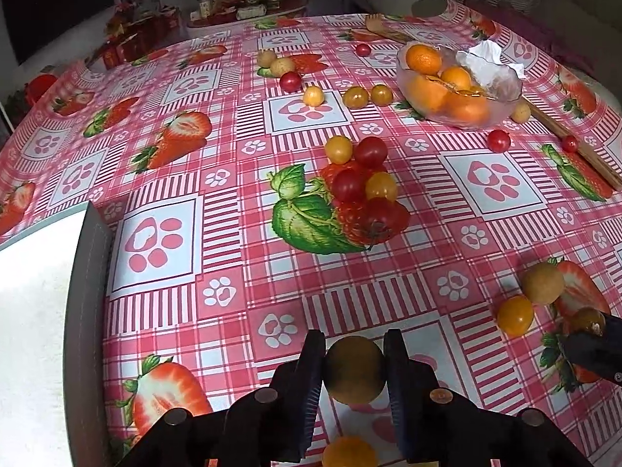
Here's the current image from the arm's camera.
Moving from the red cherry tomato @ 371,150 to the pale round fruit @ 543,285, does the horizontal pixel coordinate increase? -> yes
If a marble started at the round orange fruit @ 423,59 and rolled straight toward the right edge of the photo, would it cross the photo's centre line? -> no
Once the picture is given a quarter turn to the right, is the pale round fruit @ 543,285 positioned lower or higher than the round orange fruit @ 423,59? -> lower
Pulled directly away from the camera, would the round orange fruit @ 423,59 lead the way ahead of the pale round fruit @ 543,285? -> yes
